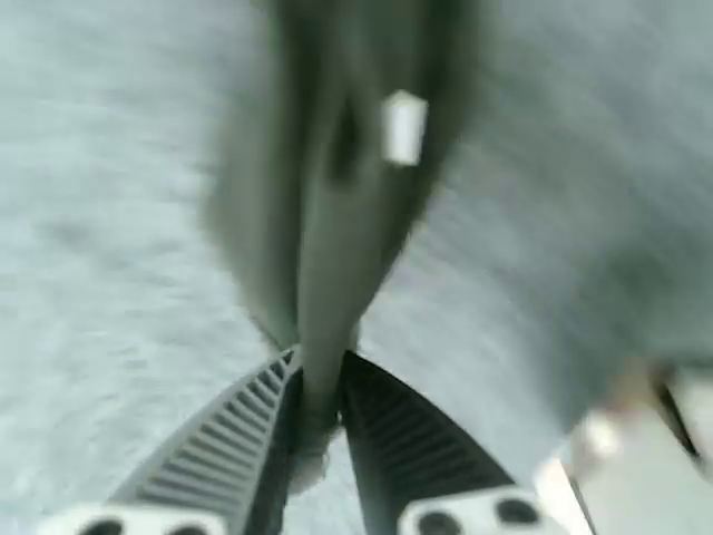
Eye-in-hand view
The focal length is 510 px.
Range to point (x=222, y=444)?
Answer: About 9.2 cm.
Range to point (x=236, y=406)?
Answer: About 10.3 cm.
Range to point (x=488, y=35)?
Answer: About 17.0 cm.
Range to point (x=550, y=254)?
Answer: About 19.7 cm.
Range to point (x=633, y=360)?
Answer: About 20.7 cm.
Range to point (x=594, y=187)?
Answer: About 18.8 cm.
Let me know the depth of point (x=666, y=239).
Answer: Point (x=666, y=239) sits about 19.3 cm away.
